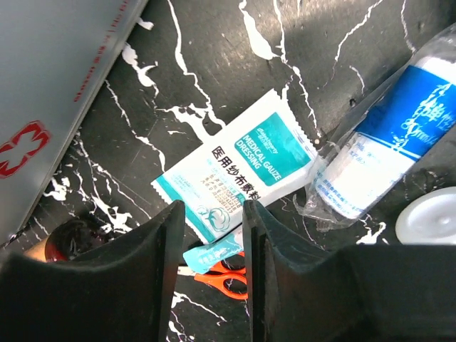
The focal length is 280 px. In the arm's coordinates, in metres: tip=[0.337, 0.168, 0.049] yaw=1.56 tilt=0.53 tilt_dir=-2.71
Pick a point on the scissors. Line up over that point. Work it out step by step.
Scissors: pixel (219, 274)
Spot straight below the gripper: (227, 178)
Gap right in the picture ≈ -0.005 m
Gap up in the picture ≈ -0.081 m
Picture right, in the arm's axes = (cos(yaw), sin(yaw)) = (cos(1.56), sin(1.56)) = (0.011, 1.000)
Picture up, in the arm's axes = (-sin(yaw), cos(yaw)) = (-1.000, 0.011)
Move = gap right · picture right + gap up · picture up = -0.005 · (0.011, 1.000) + (-0.081) · (-1.000, 0.011) = (0.081, -0.006) m
Goal = tip + move = (0.337, 0.168) + (0.081, -0.006) = (0.418, 0.162) m
Length of the move = √(0.081² + (-0.006)²) = 0.081 m
Lined up before the move (within 0.02 m)? 0.081 ≥ 0.02, so no
